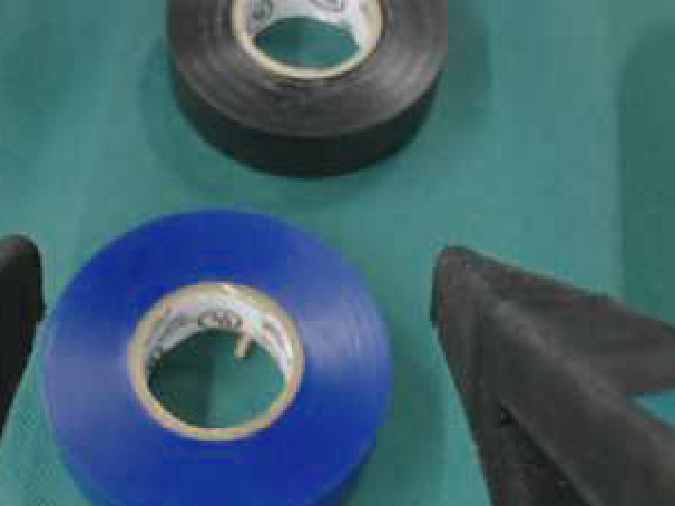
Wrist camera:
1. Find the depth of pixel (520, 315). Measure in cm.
12.6 cm
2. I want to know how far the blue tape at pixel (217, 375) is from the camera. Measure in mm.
325 mm
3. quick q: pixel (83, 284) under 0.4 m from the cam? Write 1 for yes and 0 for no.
1
